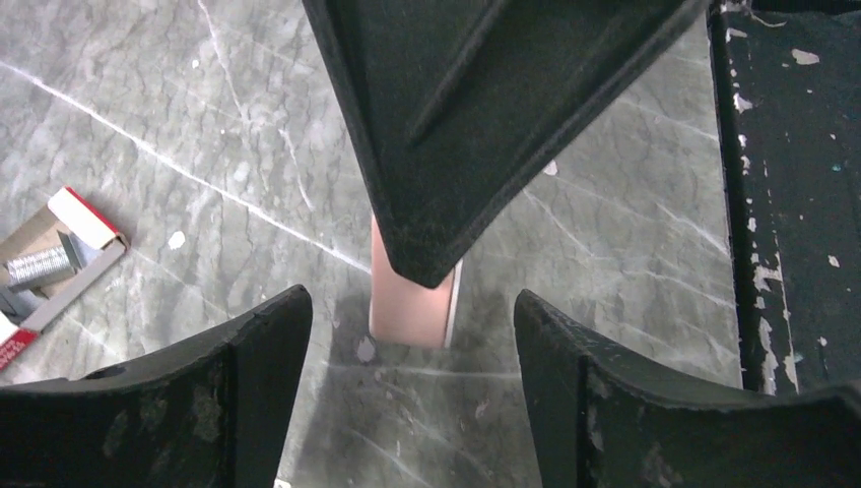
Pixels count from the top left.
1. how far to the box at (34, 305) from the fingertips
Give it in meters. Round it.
0.15 m
